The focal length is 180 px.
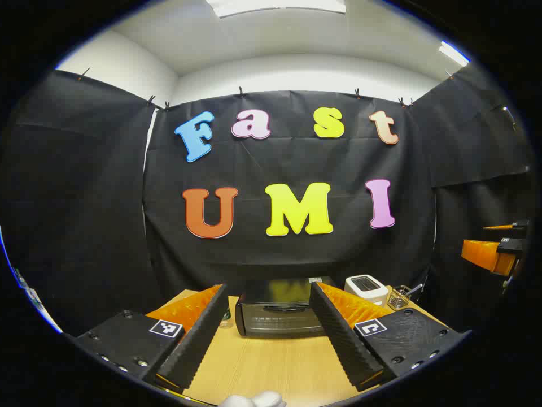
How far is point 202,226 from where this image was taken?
88.0 cm

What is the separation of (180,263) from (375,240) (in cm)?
107.6

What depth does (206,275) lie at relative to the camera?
85.0cm

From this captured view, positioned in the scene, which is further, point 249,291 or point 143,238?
point 143,238

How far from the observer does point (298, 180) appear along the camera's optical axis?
34.98 inches

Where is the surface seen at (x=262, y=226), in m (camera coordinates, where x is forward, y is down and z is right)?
(0.874, 0.127, -0.043)

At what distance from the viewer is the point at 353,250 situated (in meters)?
0.84

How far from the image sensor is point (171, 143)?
0.93 metres

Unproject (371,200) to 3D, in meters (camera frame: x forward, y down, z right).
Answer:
(0.851, -0.022, 0.530)

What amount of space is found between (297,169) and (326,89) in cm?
75.6

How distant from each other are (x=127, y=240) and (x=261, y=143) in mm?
926

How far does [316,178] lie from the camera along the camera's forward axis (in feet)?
2.91

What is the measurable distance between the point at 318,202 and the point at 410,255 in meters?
0.63

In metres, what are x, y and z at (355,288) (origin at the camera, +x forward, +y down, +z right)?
(0.489, 0.319, 0.284)

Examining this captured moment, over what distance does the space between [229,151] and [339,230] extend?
742 mm

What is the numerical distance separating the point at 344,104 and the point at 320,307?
3.938 ft

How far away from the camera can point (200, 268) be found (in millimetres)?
854

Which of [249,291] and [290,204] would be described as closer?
[249,291]

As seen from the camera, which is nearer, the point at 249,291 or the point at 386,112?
the point at 249,291

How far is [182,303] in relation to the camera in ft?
0.31

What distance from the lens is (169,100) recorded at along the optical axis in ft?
3.47
